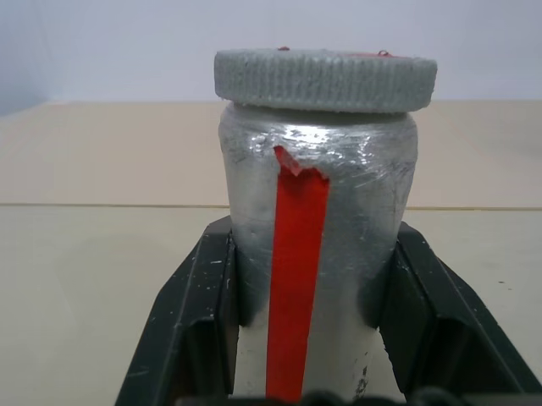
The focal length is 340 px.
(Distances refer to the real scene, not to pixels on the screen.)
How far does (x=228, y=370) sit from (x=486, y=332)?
4.9 centimetres

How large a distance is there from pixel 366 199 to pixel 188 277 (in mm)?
38

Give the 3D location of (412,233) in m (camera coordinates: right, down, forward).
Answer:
(0.033, 0.007, 0.080)

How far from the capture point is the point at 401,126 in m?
0.064

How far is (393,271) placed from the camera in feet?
0.242

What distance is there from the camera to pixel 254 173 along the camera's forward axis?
0.065 metres

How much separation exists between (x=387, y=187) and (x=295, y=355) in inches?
1.61

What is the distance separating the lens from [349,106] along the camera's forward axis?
0.058 meters

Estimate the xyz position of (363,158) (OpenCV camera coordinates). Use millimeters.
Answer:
(17, -8, 61)

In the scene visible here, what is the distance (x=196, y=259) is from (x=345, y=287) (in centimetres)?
3.2

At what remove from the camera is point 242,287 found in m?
0.077

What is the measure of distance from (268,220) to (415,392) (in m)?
0.046

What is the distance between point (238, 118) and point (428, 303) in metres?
0.051

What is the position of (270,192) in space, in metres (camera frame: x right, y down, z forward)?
(0.000, -0.002, 0.064)

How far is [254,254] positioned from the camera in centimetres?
7.1

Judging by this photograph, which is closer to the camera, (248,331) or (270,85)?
(270,85)

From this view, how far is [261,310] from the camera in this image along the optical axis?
0.076 m

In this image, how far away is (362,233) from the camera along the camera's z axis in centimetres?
6.4

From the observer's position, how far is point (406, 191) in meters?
0.069
